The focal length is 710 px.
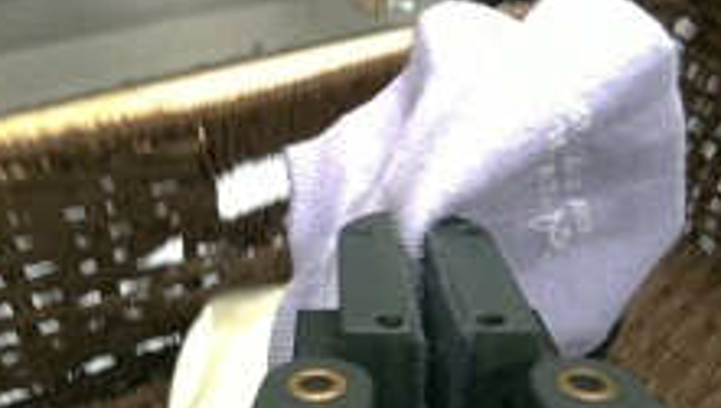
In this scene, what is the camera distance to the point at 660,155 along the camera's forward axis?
12.6 centimetres

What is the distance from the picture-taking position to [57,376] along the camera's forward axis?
0.793ft

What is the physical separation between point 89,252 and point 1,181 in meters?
0.04

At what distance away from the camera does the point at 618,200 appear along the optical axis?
129 mm

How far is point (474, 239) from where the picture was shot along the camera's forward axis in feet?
0.33

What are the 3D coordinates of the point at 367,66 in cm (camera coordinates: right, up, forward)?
(0.2, 4.6, 24.3)

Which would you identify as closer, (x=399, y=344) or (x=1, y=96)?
(x=399, y=344)

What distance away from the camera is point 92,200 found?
21.0 centimetres

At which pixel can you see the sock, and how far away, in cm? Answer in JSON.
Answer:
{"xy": [530, 119], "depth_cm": 10.9}

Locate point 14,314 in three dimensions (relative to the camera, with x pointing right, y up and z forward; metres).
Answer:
(-0.109, -0.035, 0.217)

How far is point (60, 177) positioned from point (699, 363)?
0.26 meters

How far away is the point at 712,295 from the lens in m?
0.33

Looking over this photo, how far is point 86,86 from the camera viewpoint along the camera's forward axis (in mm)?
1427

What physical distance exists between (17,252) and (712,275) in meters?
0.30

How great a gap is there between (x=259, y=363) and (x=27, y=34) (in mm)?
1536

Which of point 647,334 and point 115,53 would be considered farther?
point 115,53

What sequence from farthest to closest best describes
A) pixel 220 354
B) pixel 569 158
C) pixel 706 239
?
pixel 706 239 > pixel 220 354 > pixel 569 158

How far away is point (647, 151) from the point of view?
0.407 feet
